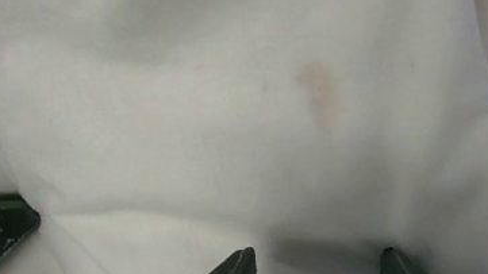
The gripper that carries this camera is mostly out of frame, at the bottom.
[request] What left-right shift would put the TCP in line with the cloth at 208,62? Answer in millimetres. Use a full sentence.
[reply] The lateral offset of the cloth at 208,62 from the gripper fingertips is 30 millimetres to the left.
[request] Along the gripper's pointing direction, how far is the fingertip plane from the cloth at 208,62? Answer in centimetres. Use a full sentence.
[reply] The forward distance from the fingertips along the approach axis to the cloth at 208,62 is 4.1 centimetres.
